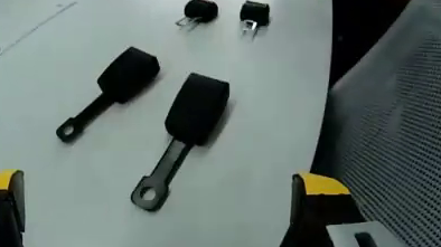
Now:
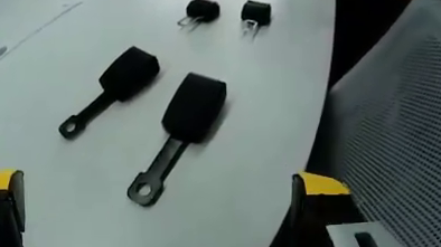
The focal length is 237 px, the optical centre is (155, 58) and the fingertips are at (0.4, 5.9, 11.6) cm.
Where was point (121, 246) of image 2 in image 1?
out of view
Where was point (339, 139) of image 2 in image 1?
[340, 140]
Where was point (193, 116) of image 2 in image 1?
[196, 117]
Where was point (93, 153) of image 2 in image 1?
[92, 157]
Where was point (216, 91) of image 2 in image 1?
[219, 91]
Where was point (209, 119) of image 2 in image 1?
[213, 120]
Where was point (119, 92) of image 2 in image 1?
[118, 93]
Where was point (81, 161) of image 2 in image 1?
[80, 165]
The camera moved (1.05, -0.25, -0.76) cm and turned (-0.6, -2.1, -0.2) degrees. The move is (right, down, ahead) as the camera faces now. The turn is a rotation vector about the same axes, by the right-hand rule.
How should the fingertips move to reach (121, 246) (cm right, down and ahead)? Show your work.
Match in image 1: out of view, so can't triangulate
Estimated depth ~ 16.5 cm
Right of the camera ~ -3.1 cm
Down from the camera ~ 17.2 cm
From the fingertips = (right, down, depth) - fingertips = (-3.1, 17.2, 16.5) - (0.4, 5.9, 11.6) = (-3.5, 11.3, 4.9) cm
Between the fingers? no
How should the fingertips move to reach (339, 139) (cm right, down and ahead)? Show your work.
Match in image 1: (340, 140)
Lens distortion: too large to triangulate
Estimated depth ~ 19.0 cm
Right of the camera ~ 20.1 cm
Down from the camera ~ 8.8 cm
From the fingertips = (right, down, depth) - fingertips = (20.1, 8.8, 19.0) - (0.4, 5.9, 11.6) = (19.7, 2.9, 7.4) cm
Between the fingers? no
